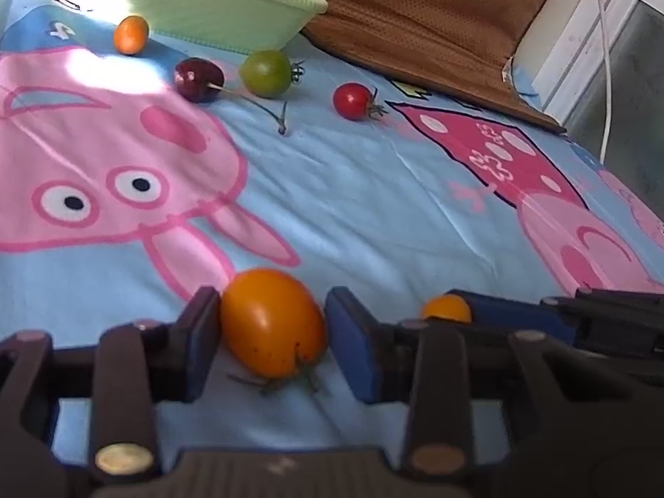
Which way, closer to the camera or farther from it, must the orange tomato at [272, 319] be carried to arrive at the cloth at [376, 201]?
Answer: Farther.
Someone wants to drag the orange tomato at [272, 319] to the cloth at [376, 201]. Do they drag it right or left in the picture?
Answer: Right.
Considering the gripper fingers open to 2in, is the orange tomato at [272, 319] too wide to fit between them? (Y/N)
Answer: N.
Up or down in the image: which way must the cloth at [376, 201] move to reach the orange tomato at [272, 319]?
Answer: Down.
